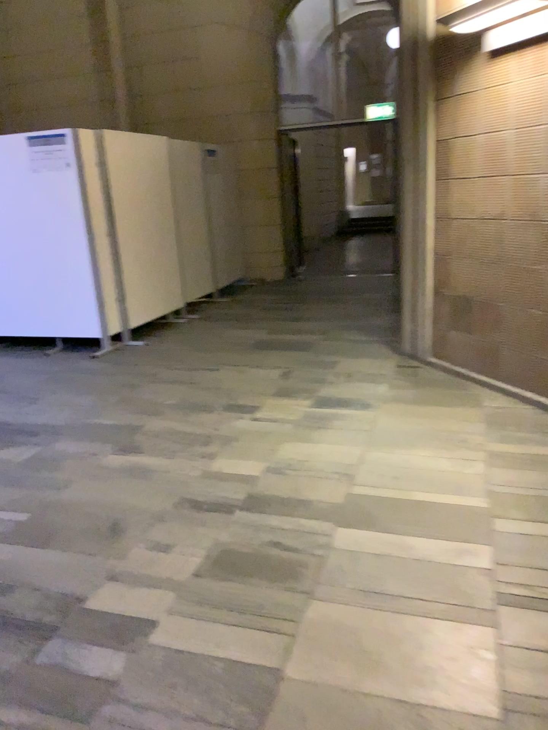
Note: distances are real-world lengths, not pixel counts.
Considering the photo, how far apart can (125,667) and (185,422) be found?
6.73ft

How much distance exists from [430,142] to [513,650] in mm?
3345

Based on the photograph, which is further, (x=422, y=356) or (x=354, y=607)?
(x=422, y=356)

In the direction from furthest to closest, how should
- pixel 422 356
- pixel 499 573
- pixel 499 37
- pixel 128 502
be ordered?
pixel 422 356
pixel 499 37
pixel 128 502
pixel 499 573

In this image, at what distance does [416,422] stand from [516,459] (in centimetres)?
67

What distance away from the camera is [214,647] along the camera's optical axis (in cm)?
187

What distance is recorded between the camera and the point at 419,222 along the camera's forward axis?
4.37 meters

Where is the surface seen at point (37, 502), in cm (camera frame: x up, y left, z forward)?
(-69, 111, 288)

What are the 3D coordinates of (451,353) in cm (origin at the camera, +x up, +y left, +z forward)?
(2, -128, 437)

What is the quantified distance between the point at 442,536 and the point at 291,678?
0.92 meters

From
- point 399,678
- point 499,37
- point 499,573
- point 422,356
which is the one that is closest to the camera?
point 399,678

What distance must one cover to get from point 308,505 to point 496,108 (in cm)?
259

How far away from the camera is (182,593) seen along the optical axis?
2.13 metres

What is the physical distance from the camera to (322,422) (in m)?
3.62

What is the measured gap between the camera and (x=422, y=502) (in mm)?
2641

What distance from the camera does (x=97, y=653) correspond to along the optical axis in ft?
6.15

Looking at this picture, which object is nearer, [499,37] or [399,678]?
[399,678]

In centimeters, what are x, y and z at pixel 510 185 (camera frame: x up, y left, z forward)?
(101, -140, 358)

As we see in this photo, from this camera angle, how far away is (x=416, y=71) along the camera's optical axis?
4.24 metres

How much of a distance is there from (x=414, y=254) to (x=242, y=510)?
261cm

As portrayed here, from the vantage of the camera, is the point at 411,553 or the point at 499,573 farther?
the point at 411,553

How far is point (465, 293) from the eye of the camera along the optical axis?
413 cm

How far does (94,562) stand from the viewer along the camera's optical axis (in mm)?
2357
